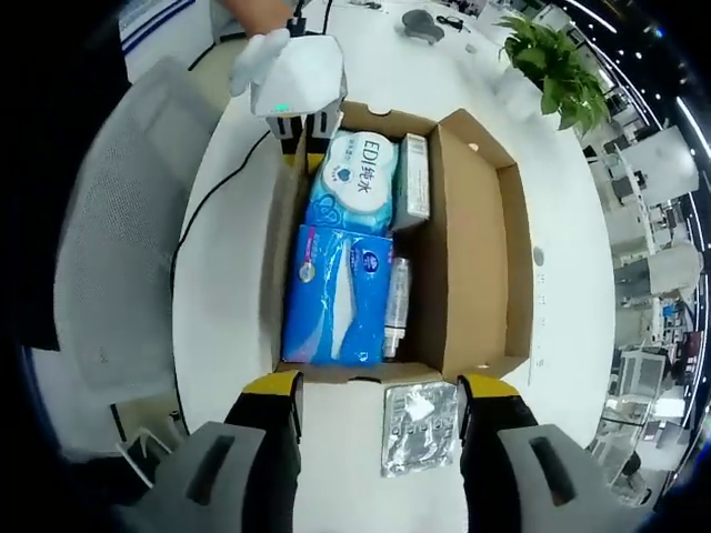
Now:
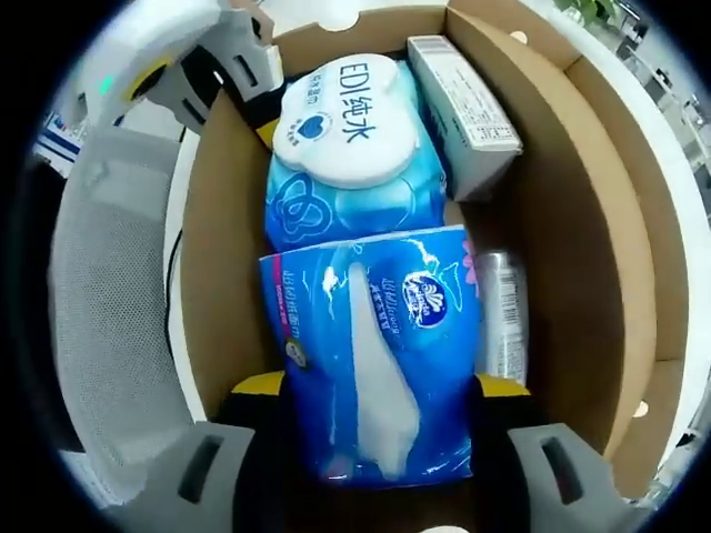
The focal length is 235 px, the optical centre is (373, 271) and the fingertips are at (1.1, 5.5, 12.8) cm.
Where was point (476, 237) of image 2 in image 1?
[395, 249]
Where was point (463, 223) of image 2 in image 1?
[392, 239]
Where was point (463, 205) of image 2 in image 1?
[394, 232]
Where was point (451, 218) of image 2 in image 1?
[386, 236]
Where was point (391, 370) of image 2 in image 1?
[349, 285]
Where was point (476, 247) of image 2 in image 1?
[394, 252]
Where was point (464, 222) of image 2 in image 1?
[393, 239]
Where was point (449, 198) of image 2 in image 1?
[389, 228]
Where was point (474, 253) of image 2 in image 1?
[393, 255]
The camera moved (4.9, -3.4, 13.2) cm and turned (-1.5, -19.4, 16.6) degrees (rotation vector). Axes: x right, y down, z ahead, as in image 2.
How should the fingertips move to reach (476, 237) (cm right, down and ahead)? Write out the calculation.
Same point in image 1: (395, 249)
Lens distortion: too large to triangulate
Depth by eye ~ 13.6 cm
Right of the camera ~ 6.4 cm
Down from the camera ~ -2.2 cm
Offset = (right, down, depth) - fingertips = (6.4, -2.2, 13.6) - (1.1, 5.5, 12.8) = (5.3, -7.7, 0.8) cm
If I closed now, would that point be between the fingertips? no
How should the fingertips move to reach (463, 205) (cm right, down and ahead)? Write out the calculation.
Same point in image 1: (394, 232)
Lens distortion: small
Corrected for the turn = (394, 232) rotated by (1.5, 19.4, -16.6) degrees = (464, 205)
Shift in x = 464 - 463 = 1 px, too small to triangulate
Depth by eye ~ 13.9 cm
Right of the camera ~ 5.8 cm
Down from the camera ~ -4.2 cm
Offset = (right, down, depth) - fingertips = (5.8, -4.2, 13.9) - (1.1, 5.5, 12.8) = (4.7, -9.7, 1.1) cm
If I closed now, would that point be between the fingertips? no
